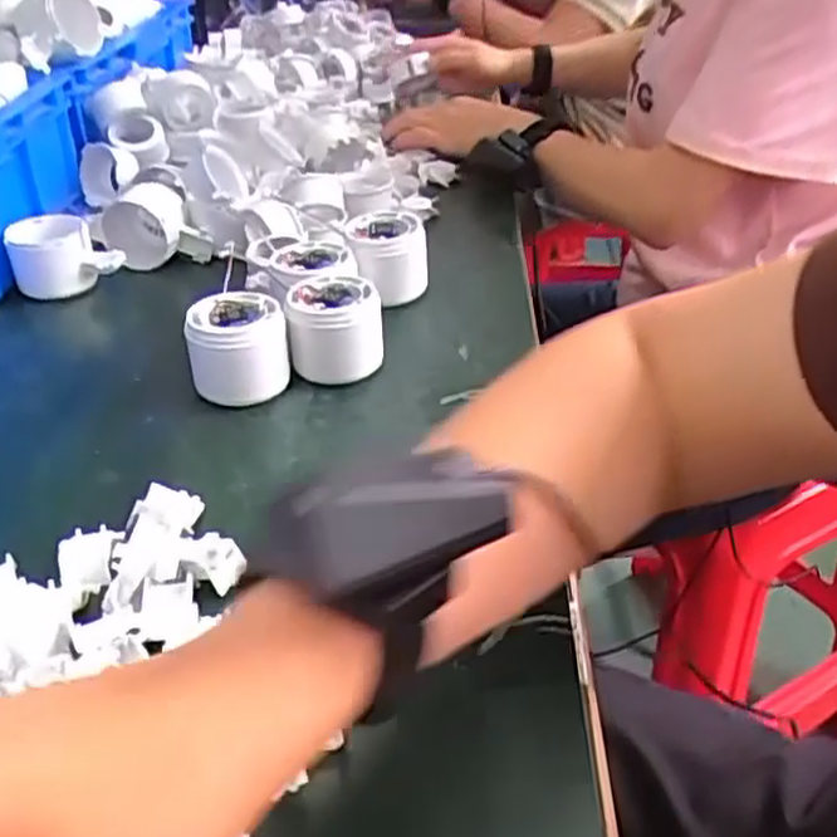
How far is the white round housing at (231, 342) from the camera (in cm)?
52.5
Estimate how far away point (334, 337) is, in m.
0.519
